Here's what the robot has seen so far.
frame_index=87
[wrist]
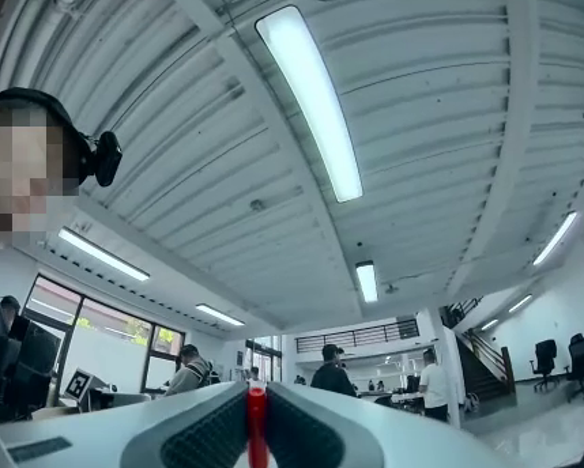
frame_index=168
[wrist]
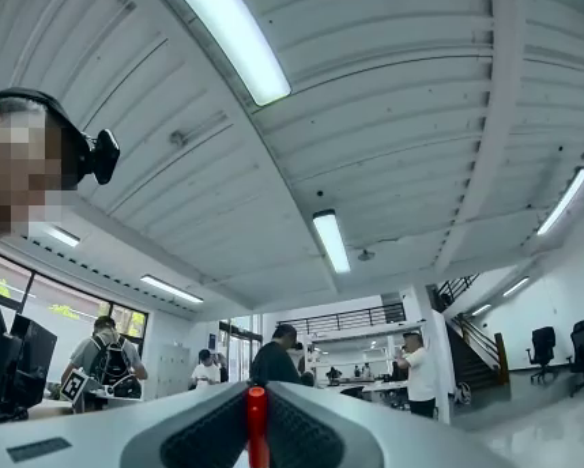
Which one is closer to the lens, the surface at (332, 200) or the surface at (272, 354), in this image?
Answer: surface at (272, 354)
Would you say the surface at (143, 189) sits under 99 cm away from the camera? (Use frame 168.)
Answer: no
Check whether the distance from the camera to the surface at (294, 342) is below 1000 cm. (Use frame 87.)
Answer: yes
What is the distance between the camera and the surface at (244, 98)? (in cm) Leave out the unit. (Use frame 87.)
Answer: 126
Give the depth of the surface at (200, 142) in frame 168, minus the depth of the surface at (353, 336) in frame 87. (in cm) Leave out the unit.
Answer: -504
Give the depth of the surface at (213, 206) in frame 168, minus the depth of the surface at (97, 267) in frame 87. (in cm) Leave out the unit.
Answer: -39
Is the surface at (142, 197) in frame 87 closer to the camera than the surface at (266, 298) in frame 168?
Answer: yes
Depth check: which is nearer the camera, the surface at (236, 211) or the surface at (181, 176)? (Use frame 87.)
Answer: surface at (181, 176)
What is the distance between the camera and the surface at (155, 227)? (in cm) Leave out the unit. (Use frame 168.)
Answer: 209
